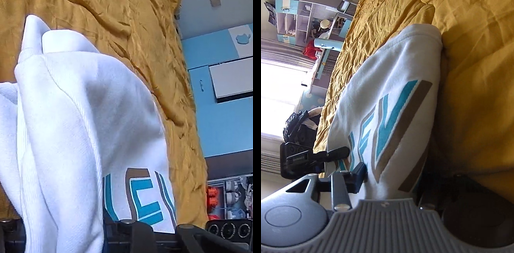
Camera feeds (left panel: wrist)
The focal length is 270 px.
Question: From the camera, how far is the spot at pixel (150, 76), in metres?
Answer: 0.466 m

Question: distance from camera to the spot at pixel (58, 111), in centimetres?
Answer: 11.0 cm

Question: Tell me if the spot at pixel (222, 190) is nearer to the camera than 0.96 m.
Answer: no

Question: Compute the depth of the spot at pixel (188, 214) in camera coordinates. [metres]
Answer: 0.528 m

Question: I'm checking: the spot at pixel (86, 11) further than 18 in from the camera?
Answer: no

